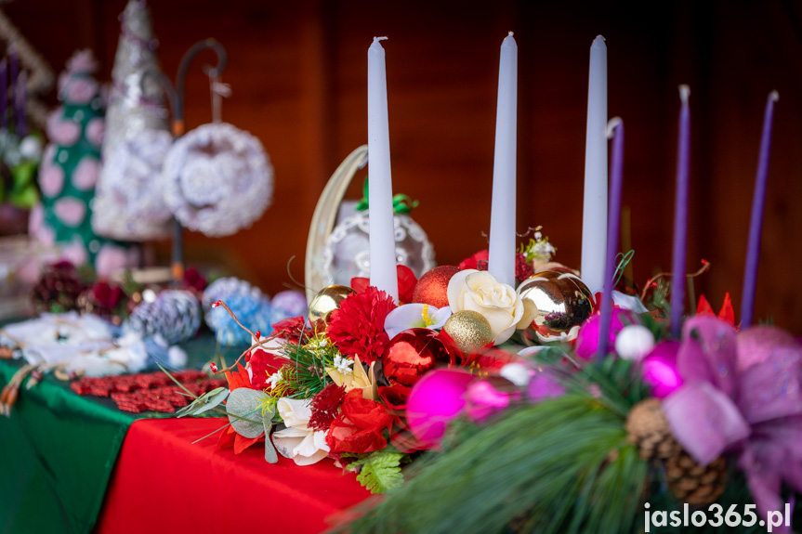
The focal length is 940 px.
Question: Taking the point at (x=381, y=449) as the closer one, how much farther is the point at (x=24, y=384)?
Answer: 13.3 inches.

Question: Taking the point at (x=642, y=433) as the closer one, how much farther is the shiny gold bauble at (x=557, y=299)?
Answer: 7.4 inches.

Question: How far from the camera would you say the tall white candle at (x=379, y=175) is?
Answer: 29.0 inches.

